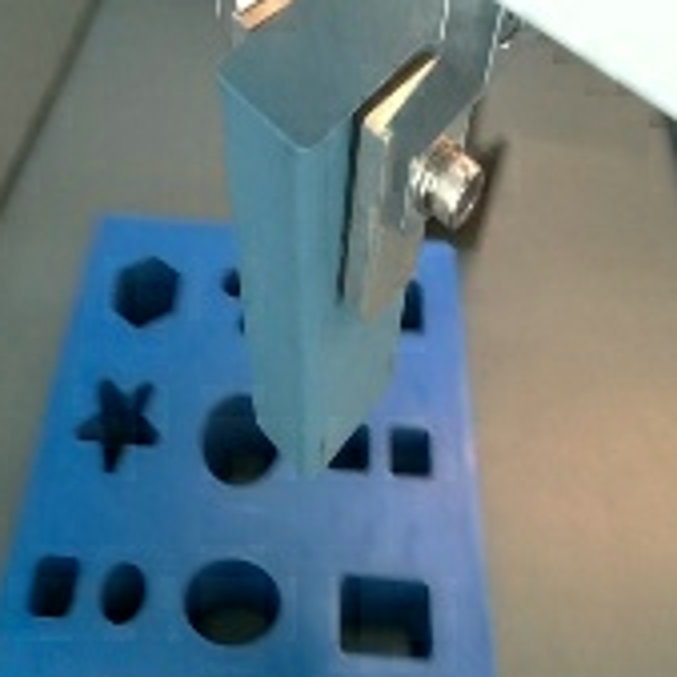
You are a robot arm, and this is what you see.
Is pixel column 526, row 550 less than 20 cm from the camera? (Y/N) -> N
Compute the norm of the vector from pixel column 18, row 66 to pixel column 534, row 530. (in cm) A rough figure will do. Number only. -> 46
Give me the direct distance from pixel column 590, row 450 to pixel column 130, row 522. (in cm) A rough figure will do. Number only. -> 28
